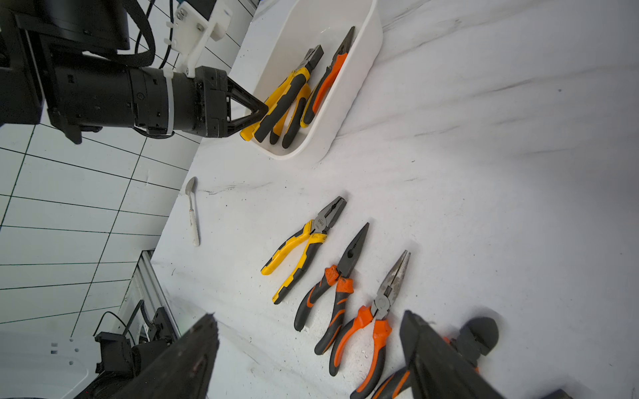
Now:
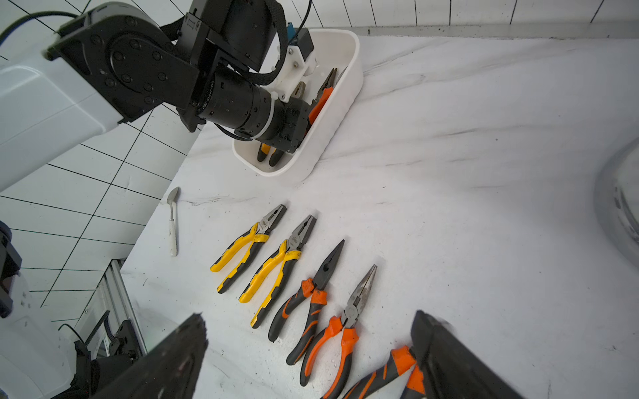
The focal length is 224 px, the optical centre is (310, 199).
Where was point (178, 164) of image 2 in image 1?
[192, 153]
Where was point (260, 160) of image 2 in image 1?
[272, 142]
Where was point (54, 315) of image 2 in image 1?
[98, 304]
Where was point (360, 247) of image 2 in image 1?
[388, 231]
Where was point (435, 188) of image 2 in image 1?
[476, 157]
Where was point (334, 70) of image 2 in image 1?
[352, 29]
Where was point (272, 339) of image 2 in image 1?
[298, 328]
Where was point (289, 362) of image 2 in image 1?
[317, 352]
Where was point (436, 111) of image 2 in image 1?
[475, 63]
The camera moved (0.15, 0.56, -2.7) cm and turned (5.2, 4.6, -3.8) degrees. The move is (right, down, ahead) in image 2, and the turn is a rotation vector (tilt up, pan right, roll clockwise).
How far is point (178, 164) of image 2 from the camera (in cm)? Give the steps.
Match in image 1: (192, 153)
Lens distortion: small
Corrected for the turn = (192, 153) rotated by (-5.2, -4.6, 3.8) degrees = (173, 164)
Parallax in x = 173 − 178 = -5 px, too small to triangulate
Depth by eye ≈ 65.9 cm
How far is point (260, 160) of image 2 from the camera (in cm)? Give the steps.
Match in image 1: (272, 142)
Lens distortion: small
Corrected for the turn = (272, 142) rotated by (-5.2, -4.6, 3.8) degrees = (257, 160)
Parallax in x = 257 − 260 = -3 px, too small to triangulate
Depth by eye ≈ 43.5 cm
